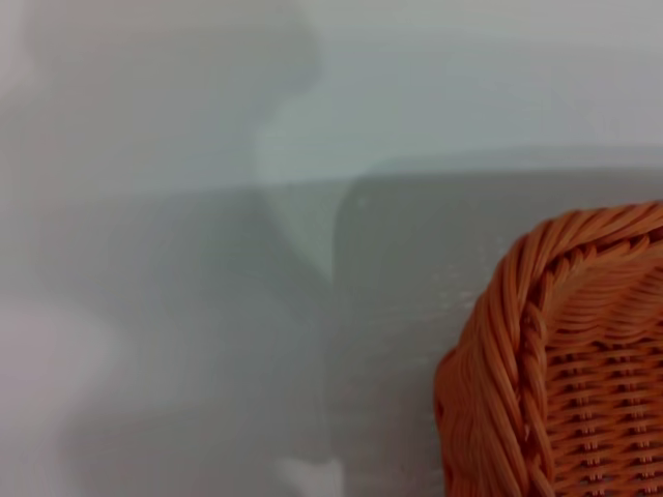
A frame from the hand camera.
1. Is the surface at (x=170, y=86) more than 20 cm from where the picture was taken? (Y/N)
Y
2. Can you tell how far the surface at (x=318, y=413) is from the camera?
27.9 cm
3. Where along the depth axis is the surface at (x=117, y=324), counting from the camera?
27.4 cm
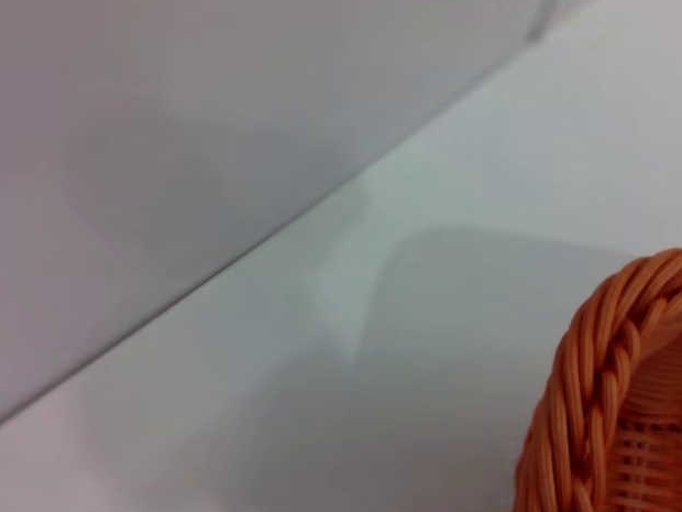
4. Is the surface at (x=114, y=378) more than 20 cm from where the picture was taken? (Y/N)
Y
5. Can you tell how far the surface at (x=608, y=62) is from the camera?
32.9 cm
6. Where along the depth axis is the surface at (x=619, y=96), counting from the camera?
32.4 cm
